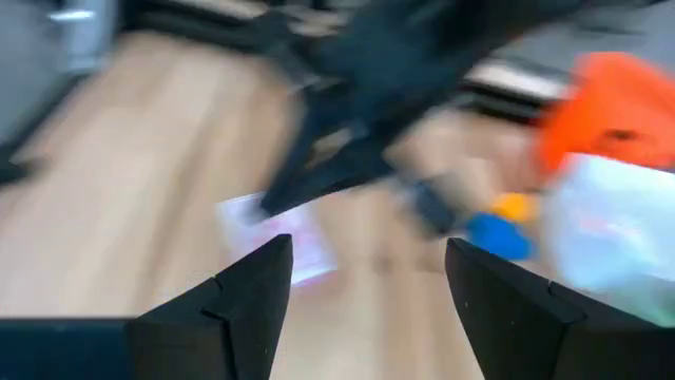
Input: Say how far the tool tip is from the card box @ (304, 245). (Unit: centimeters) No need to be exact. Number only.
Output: 19
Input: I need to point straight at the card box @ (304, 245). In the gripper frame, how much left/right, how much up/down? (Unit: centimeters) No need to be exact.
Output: left 4; down 9
